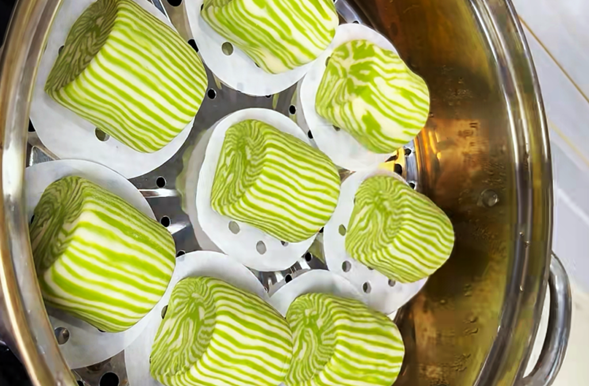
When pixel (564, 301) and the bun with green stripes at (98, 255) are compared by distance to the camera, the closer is the bun with green stripes at (98, 255).
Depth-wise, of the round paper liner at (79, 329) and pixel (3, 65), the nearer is pixel (3, 65).
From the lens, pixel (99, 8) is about 391 mm away.
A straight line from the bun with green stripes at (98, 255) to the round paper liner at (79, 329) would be 43 mm long.
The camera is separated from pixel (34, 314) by 312 mm.
